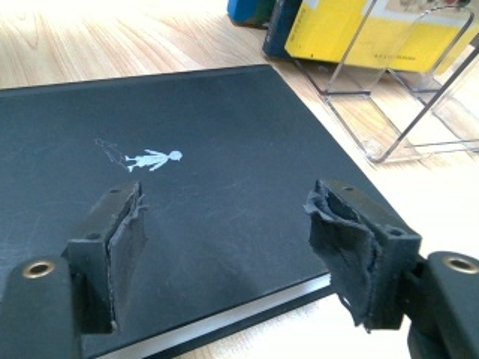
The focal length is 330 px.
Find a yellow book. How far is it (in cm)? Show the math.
Position in the image: (403, 41)
Edges: (289, 35), (473, 35)
Span in the image = 473 - 289 = 184 px
True span ≈ 14.5 cm
Distance = focal length * true span / span in the image = 330 * 14.5 / 184 = 26.0 cm
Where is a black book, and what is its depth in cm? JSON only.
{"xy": [6, 160], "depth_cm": 14.4}
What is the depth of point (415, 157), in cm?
24.4
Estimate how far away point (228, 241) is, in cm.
13.5
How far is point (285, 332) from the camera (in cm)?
15.1
